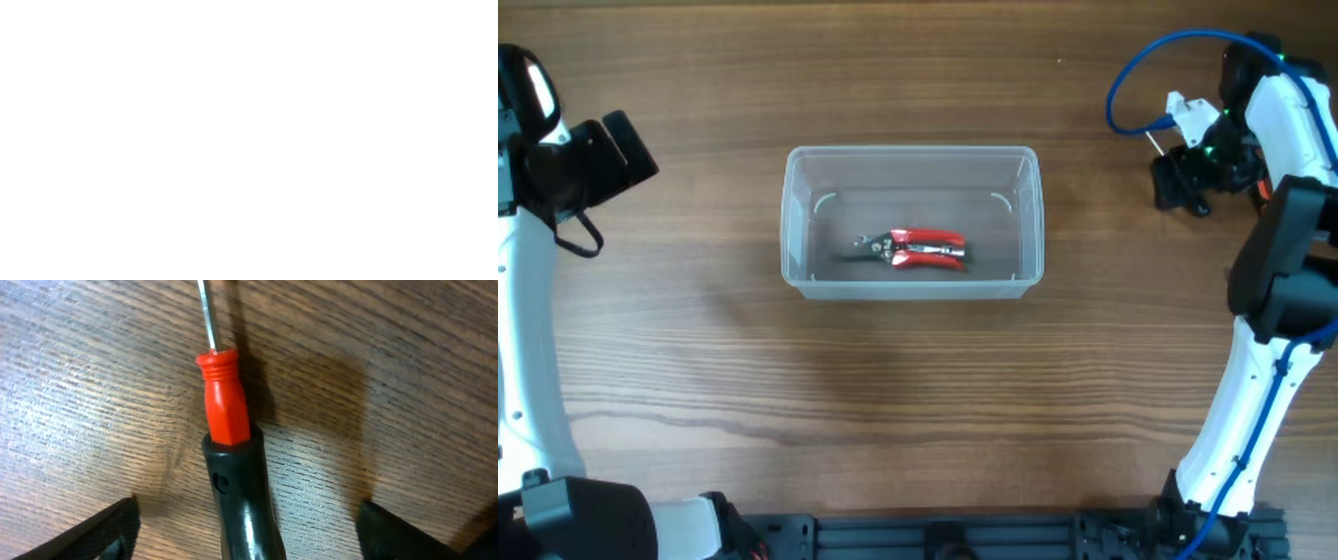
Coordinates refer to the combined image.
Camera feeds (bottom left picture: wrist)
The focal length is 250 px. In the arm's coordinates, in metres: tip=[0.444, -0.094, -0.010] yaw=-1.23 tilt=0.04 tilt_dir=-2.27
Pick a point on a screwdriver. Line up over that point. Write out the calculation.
Screwdriver: at (230, 428)
Spot straight below the gripper: (245, 512)
Error right in the picture ~ -0.004 m
Error up in the picture ~ 0.042 m
Picture right, in the arm's axes = (cos(yaw), sin(yaw)) = (cos(-1.23), sin(-1.23)) = (0.334, -0.942)
Picture up, in the arm's axes = (-sin(yaw), cos(yaw)) = (0.942, 0.334)
Move = error right * picture right + error up * picture up = -0.004 * (0.334, -0.942) + 0.042 * (0.942, 0.334) = (0.038, 0.018) m
New position = tip + move = (0.444, -0.094) + (0.038, 0.018) = (0.482, -0.076) m
Length of the move = sqrt(0.038**2 + 0.018**2) = 0.042 m
Lined up before moving (within 0.02 m)? 0.042 >= 0.02, so no
